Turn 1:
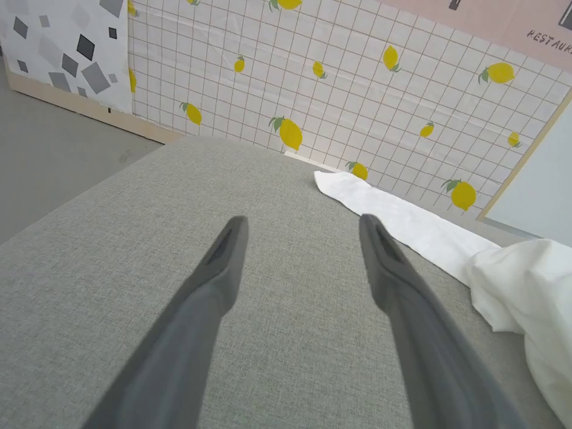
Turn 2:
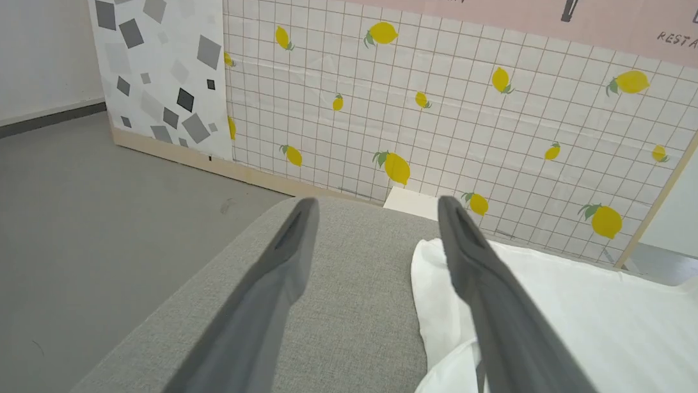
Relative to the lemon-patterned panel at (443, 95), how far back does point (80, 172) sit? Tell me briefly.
About 31.3 centimetres further away.
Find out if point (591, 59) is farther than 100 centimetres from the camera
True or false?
false
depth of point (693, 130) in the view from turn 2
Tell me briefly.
Roughly 65.0 centimetres from the viewpoint.
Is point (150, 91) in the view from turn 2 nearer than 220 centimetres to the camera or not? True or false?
true
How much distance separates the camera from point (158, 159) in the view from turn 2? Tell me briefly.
Roughly 124.3 centimetres from the viewpoint.
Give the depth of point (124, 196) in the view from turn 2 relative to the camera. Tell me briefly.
102.4 centimetres, roughly.
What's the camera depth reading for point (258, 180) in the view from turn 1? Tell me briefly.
37.5 centimetres or so.
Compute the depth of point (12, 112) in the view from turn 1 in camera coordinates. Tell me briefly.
Its depth is about 102.0 centimetres.
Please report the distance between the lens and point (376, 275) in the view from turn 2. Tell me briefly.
I'd estimate 32.7 centimetres.
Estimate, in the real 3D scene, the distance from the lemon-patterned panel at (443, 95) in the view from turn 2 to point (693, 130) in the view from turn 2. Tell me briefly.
I get 57.9 centimetres.
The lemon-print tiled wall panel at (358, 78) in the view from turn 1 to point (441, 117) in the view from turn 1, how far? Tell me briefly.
approx 26.0 centimetres
